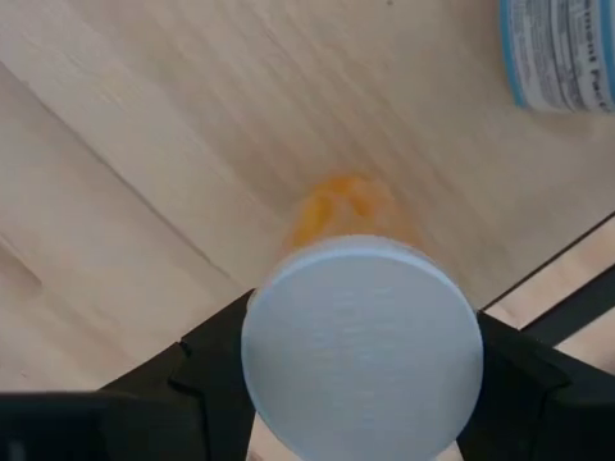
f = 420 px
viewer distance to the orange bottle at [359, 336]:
7.8 cm.
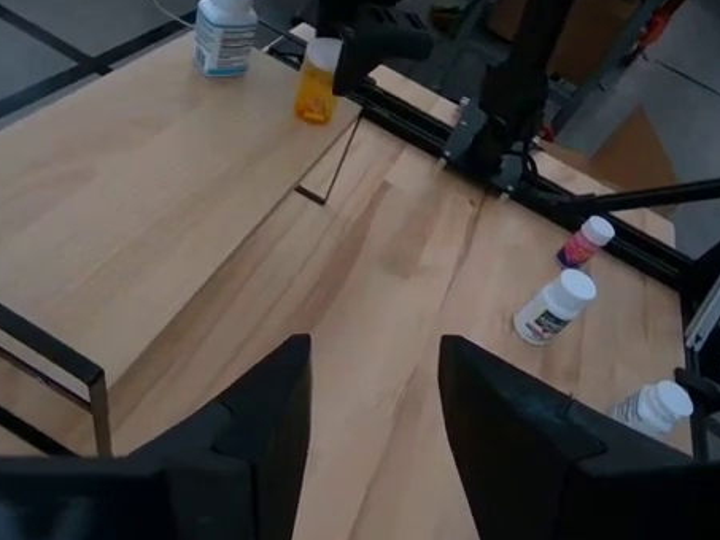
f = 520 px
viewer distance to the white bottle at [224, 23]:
45.6 cm.
